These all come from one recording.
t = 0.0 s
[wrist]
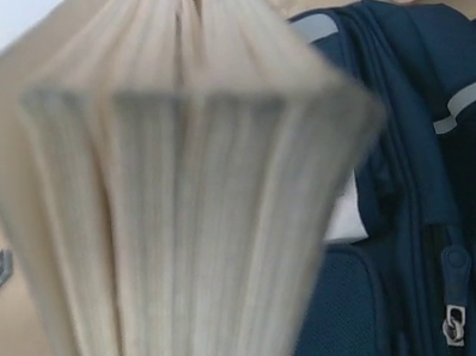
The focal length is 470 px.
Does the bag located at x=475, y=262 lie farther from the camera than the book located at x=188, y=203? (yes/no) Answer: Yes.
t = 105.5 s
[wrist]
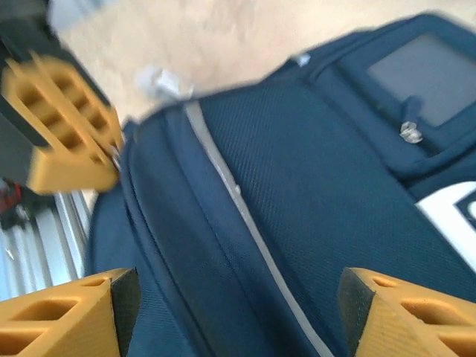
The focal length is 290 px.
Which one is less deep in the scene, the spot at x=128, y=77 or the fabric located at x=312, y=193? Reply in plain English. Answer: Out of the spot at x=128, y=77 and the fabric located at x=312, y=193, closest to the camera is the fabric located at x=312, y=193.
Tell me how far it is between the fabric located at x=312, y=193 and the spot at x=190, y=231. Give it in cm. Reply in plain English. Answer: The distance from the fabric located at x=312, y=193 to the spot at x=190, y=231 is 8.0 cm.
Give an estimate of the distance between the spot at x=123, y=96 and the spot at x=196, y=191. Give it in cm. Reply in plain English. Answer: A string stretched from the spot at x=123, y=96 to the spot at x=196, y=191 would measure 33.9 cm.
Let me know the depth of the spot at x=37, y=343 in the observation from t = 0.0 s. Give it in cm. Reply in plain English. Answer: Along the camera's viewing axis, the spot at x=37, y=343 in the observation from t = 0.0 s is 49.7 cm out.
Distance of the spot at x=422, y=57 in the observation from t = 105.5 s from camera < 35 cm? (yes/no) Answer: Yes.
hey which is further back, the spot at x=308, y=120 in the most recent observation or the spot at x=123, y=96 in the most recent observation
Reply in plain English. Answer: Comparing the spot at x=308, y=120 in the most recent observation with the spot at x=123, y=96 in the most recent observation, the object at greater depth is the spot at x=123, y=96 in the most recent observation.
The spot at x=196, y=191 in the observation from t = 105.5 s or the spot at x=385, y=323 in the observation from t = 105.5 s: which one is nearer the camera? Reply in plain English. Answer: Of the spot at x=385, y=323 in the observation from t = 105.5 s and the spot at x=196, y=191 in the observation from t = 105.5 s, the one nearer the lens is the spot at x=385, y=323 in the observation from t = 105.5 s.
